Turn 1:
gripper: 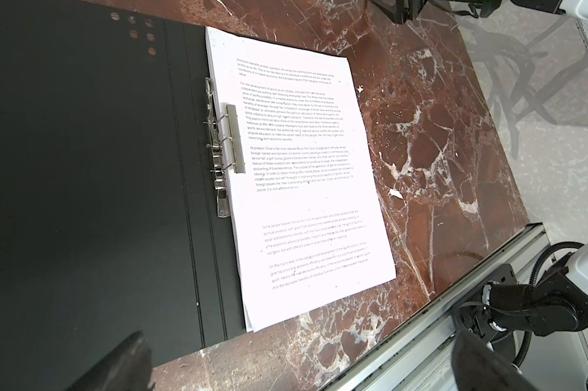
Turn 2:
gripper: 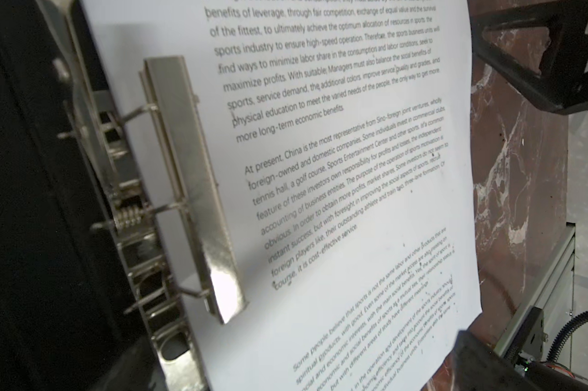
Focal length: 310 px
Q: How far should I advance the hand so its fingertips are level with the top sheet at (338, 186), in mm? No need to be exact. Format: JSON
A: {"answer_mm": 66}
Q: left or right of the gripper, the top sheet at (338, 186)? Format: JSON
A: {"answer": "right"}
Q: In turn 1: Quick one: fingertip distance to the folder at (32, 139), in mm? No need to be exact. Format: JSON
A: {"answer_mm": 263}
